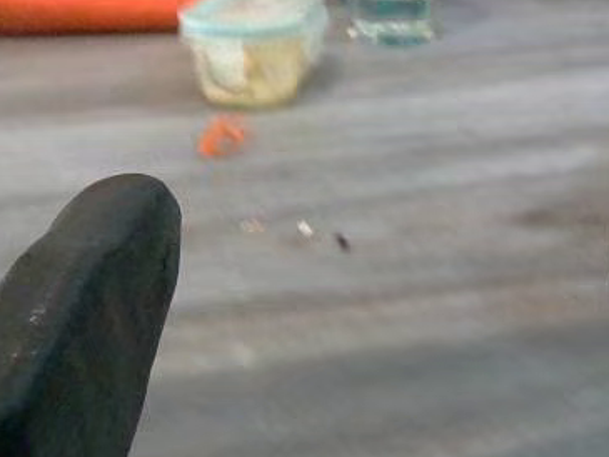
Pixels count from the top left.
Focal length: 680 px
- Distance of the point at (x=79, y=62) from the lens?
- Close to 41.9 cm.
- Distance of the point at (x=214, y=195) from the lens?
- Close to 27.2 cm.
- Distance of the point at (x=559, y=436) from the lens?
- Close to 16.4 cm.
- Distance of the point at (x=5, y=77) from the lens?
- Close to 40.3 cm.
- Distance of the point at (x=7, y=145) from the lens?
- Close to 32.6 cm.
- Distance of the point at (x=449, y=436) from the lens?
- Close to 16.7 cm.
